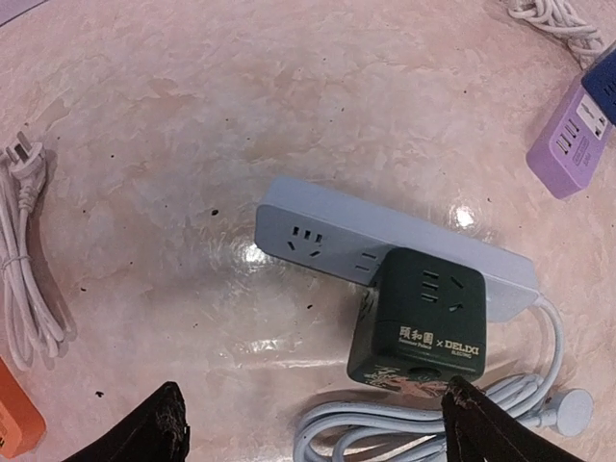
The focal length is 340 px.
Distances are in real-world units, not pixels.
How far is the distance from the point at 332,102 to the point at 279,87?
0.135 feet

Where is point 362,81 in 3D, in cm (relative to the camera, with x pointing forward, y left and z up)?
(23.8, -4.0, 11.4)

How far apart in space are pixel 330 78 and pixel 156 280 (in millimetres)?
191

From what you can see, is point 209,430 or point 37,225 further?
point 37,225

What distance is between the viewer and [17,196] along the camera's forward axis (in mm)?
196

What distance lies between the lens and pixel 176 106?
0.761 feet

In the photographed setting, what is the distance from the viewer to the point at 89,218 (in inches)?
8.49

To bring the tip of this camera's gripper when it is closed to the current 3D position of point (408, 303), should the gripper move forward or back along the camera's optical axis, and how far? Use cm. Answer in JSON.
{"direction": "forward", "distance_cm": 5.6}

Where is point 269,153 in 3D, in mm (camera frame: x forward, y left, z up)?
(226, 26, 53)

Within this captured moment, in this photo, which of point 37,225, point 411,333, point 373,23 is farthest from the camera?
point 373,23

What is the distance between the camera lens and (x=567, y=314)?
211mm

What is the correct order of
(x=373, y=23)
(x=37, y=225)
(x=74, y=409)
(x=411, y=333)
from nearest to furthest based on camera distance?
(x=411, y=333) < (x=74, y=409) < (x=37, y=225) < (x=373, y=23)

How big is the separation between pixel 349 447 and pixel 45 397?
236 mm

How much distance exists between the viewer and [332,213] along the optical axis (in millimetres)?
174

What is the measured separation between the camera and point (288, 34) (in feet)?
0.805

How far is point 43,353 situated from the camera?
19.7cm

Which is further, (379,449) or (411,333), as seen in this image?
(379,449)

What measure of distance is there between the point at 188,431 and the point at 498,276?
217 mm

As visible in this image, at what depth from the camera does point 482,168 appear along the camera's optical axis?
0.229 meters

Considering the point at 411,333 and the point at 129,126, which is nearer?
the point at 411,333

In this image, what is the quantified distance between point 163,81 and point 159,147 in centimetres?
6.0

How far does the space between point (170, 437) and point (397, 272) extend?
120 mm

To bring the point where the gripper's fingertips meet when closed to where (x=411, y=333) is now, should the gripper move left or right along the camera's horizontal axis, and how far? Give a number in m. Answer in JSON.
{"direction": "right", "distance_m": 0.044}

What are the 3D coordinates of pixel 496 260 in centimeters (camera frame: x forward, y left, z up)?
(17.4, -10.7, -1.6)

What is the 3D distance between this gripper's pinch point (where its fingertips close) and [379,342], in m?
0.054

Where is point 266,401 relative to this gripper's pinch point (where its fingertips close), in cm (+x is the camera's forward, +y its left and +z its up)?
(10.4, 2.9, -5.8)

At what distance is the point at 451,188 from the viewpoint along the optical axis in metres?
0.225
